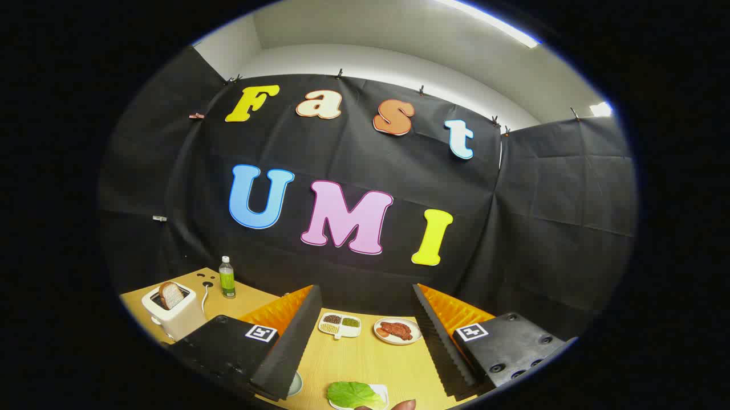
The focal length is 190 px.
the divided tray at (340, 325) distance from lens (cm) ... 56.7
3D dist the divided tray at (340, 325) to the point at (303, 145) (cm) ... 86.6
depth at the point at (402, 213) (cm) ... 79.3
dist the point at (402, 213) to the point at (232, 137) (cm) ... 98.2
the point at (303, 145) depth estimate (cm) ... 75.2
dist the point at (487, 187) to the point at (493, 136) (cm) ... 38.4
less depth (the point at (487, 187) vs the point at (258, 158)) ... point at (258, 158)
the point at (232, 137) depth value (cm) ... 70.8
